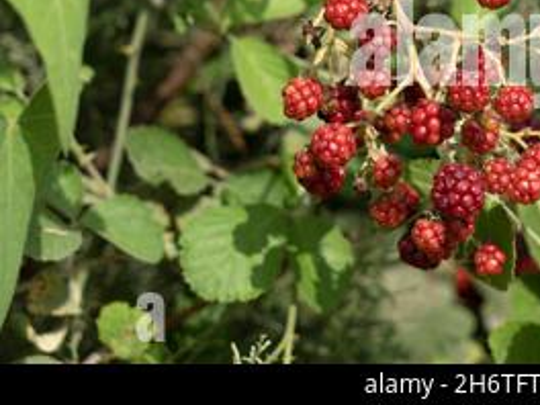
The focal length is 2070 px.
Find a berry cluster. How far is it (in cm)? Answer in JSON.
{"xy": [430, 119], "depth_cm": 46.0}
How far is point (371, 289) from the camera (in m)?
0.643
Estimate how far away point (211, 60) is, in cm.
65.8
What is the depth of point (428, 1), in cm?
61.4
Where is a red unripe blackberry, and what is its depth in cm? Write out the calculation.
Position in the image: (459, 191)
Endpoints: (448, 162), (469, 219)
Apparent size = √((469 − 448)² + (219 − 162)²) = 61 px
True size ≈ 1.3 cm
Distance = focal length × true size / apparent size = 2070 × 1.3 / 61 = 44.1 cm
